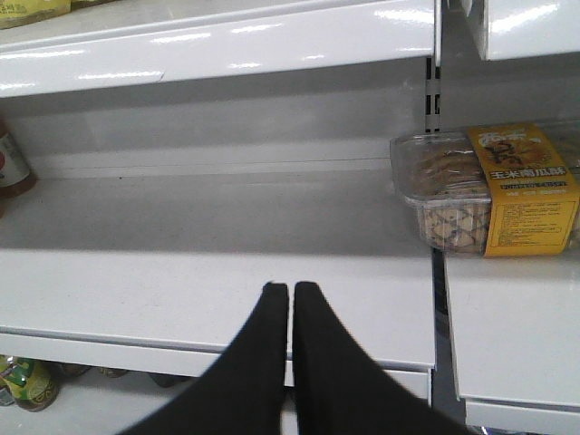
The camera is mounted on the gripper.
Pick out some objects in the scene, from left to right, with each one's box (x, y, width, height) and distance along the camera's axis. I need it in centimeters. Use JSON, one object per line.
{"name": "brown jar", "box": [0, 121, 37, 77], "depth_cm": 81.6}
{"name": "green bottle", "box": [0, 355, 59, 56], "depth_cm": 74.4}
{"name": "clear plastic food container", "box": [391, 121, 189, 133], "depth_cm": 46.4}

